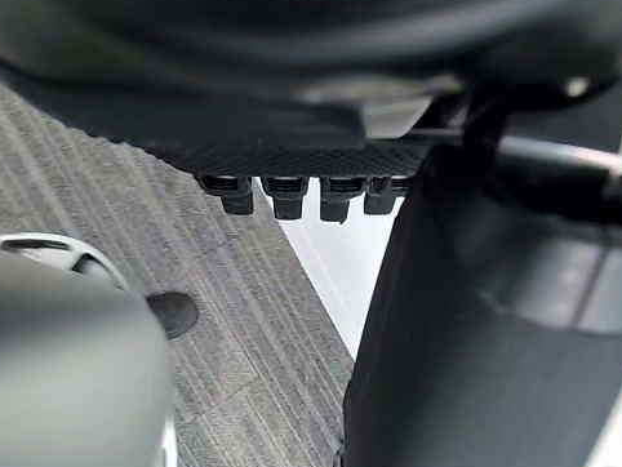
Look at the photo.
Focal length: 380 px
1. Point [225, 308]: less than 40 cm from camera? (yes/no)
No
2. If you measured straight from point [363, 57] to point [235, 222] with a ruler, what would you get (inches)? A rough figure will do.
23 in
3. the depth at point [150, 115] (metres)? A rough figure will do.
0.06 m
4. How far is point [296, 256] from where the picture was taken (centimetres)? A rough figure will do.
64 cm
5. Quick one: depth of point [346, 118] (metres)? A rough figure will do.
0.06 m
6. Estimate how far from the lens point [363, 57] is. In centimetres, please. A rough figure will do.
5 cm
